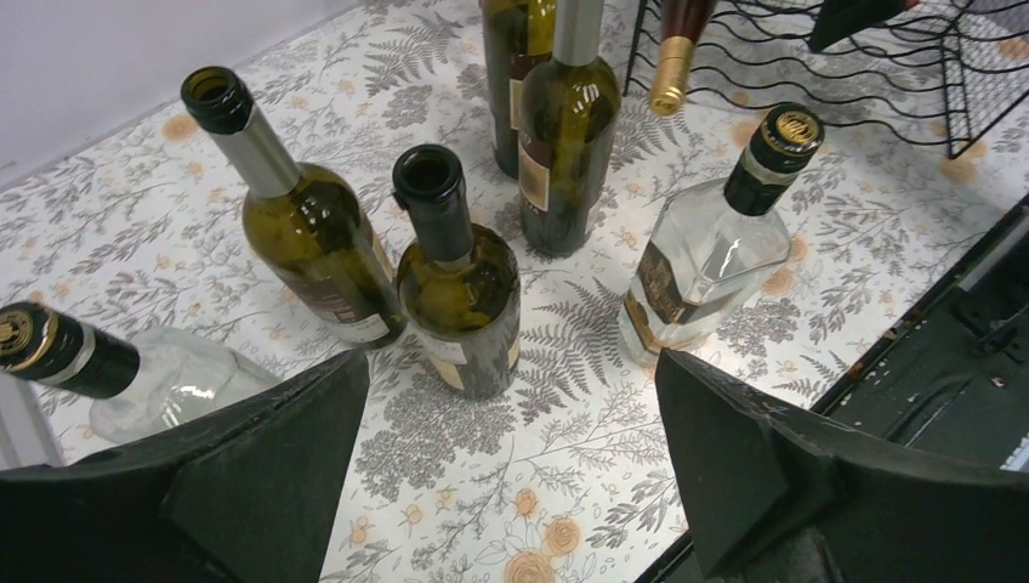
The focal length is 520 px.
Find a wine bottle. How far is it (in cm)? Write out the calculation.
Position in the image: (569, 88)
Edge pixels: (521, 125), (614, 130)
Apparent size = sqrt((614 - 521)^2 + (130 - 125)^2) = 93 px
Real size ≈ 6.6 cm
Depth = focal length * real size / apparent size = 520 * 6.6 / 93 = 36.9 cm
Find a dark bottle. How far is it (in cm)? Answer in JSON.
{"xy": [674, 75], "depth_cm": 43.0}
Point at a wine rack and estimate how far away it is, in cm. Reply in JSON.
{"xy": [924, 78], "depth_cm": 61.3}
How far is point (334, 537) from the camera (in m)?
0.426
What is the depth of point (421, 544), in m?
0.423
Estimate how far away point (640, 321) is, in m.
0.430
